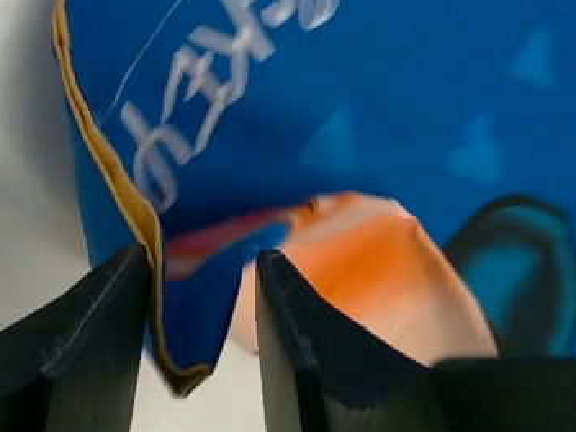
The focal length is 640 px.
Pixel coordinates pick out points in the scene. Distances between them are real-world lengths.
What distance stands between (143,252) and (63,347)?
0.185 feet

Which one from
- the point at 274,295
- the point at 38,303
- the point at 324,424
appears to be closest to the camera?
the point at 324,424

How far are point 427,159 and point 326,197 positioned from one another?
6.5 centimetres

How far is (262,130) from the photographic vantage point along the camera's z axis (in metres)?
0.244

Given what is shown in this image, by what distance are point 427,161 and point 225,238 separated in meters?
0.124

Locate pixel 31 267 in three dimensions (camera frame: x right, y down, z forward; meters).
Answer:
(-0.095, 0.019, 0.230)

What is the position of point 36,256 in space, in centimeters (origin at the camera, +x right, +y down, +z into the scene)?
(-9.3, 1.5, 23.0)

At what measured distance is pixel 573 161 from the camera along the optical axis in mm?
362

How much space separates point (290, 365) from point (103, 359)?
0.035 meters

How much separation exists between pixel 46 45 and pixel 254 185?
9.2 centimetres

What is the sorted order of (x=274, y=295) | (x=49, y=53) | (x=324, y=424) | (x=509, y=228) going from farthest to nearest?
1. (x=509, y=228)
2. (x=49, y=53)
3. (x=274, y=295)
4. (x=324, y=424)

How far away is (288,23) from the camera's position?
0.794 feet

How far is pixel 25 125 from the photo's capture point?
216 mm

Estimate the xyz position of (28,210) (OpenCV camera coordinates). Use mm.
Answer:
(-94, -2, 224)

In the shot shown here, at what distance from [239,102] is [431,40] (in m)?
0.102

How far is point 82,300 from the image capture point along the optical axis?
104mm

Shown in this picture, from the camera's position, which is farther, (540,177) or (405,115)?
(540,177)

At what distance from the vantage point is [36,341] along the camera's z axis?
0.086 meters

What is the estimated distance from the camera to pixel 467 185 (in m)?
0.322

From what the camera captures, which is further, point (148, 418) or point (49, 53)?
point (148, 418)

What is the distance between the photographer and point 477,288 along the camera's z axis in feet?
1.130

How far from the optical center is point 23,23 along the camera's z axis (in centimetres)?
20.7

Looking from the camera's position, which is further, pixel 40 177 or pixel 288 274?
pixel 40 177
